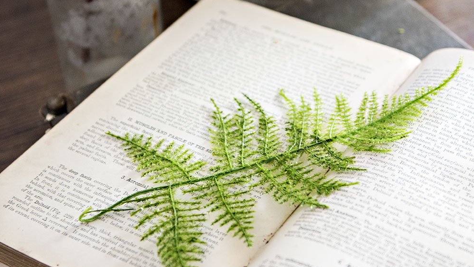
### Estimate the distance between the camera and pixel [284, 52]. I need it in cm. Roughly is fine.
64 cm

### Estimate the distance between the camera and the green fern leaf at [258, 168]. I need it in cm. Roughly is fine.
56 cm

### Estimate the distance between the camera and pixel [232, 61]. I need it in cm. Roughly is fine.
63 cm

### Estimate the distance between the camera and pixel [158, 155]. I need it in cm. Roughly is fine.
57 cm

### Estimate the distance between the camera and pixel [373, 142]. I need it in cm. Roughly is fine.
56 cm

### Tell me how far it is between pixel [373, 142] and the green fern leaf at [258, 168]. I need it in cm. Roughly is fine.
6 cm

